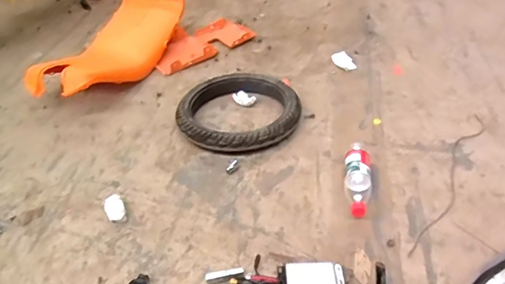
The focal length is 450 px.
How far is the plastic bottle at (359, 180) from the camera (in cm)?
111.1
